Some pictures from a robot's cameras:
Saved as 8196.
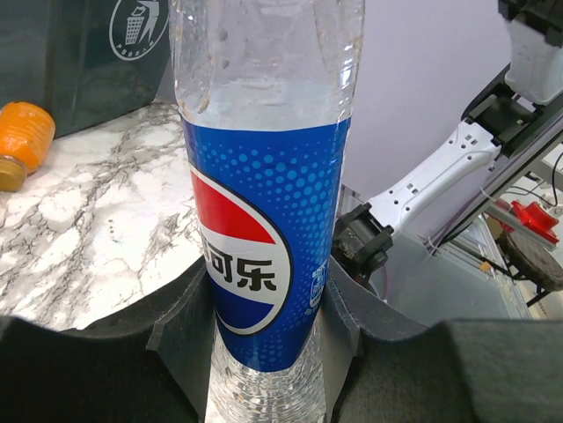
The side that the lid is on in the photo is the left.
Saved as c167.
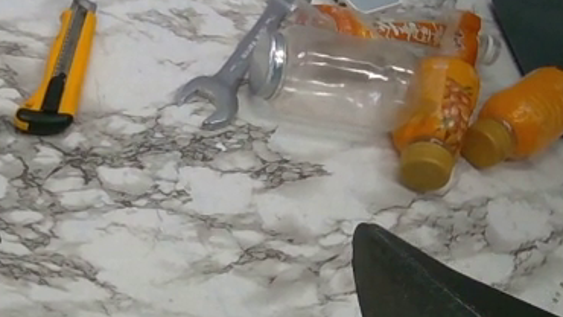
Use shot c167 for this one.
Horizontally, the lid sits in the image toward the right.
